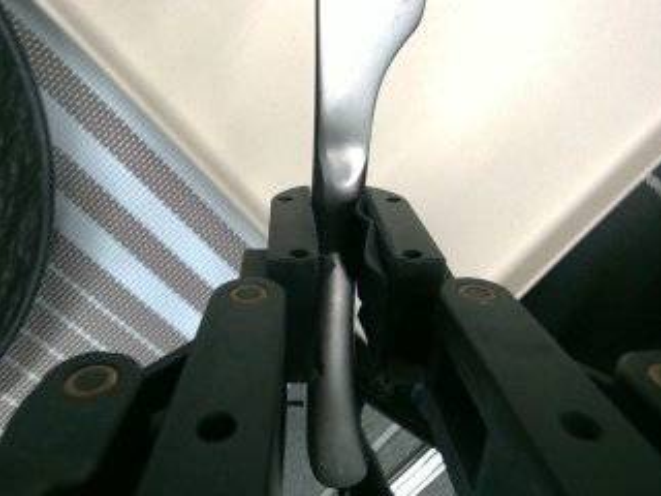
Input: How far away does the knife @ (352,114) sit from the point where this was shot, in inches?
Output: Maybe 3.6 inches.
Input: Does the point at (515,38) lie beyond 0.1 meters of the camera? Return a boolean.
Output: true
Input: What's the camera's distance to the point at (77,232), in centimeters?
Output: 16.1 centimeters, roughly.
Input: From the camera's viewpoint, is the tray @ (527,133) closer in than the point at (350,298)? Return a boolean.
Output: false
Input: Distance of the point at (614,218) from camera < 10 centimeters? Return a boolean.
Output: false
